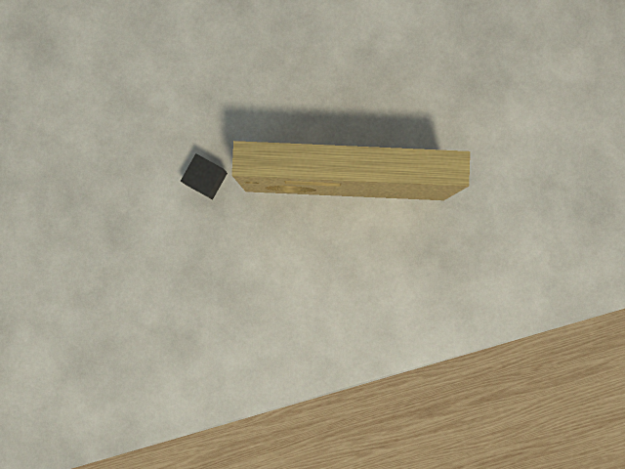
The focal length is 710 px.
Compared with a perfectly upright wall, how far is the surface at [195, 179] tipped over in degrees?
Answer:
90
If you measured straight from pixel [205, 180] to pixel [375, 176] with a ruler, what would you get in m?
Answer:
0.17
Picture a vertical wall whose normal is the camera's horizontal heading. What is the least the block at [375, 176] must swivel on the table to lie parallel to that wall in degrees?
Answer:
3
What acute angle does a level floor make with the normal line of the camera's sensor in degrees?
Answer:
87
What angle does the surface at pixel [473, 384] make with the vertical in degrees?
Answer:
90
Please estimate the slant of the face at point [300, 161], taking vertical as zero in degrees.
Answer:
90
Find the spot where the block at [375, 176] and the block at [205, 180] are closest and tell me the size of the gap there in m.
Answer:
0.02
